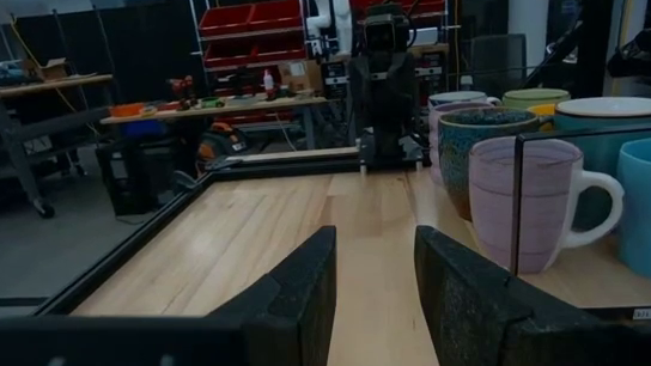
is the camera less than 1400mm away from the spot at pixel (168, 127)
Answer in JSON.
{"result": false}

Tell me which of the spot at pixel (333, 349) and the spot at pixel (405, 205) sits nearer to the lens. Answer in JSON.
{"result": "spot at pixel (333, 349)"}

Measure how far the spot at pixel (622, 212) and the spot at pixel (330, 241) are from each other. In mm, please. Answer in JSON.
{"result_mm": 324}

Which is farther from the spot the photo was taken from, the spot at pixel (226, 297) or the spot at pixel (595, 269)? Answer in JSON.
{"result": "spot at pixel (226, 297)"}

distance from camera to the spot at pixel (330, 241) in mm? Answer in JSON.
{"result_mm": 96}

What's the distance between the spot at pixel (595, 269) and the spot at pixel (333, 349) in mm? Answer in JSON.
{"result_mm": 234}

